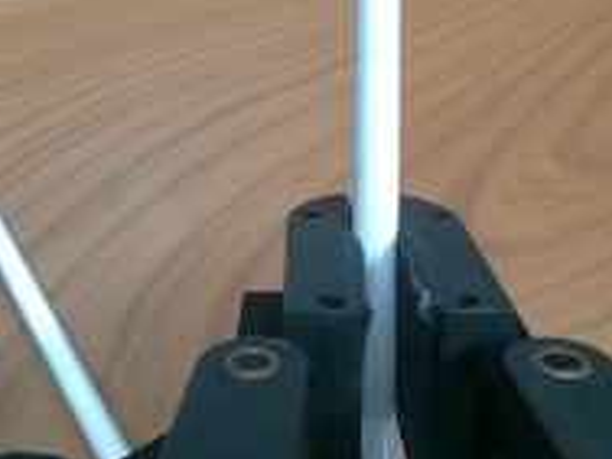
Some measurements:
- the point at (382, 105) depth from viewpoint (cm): 10
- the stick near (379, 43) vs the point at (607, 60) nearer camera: stick near (379, 43)
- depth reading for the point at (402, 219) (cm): 11
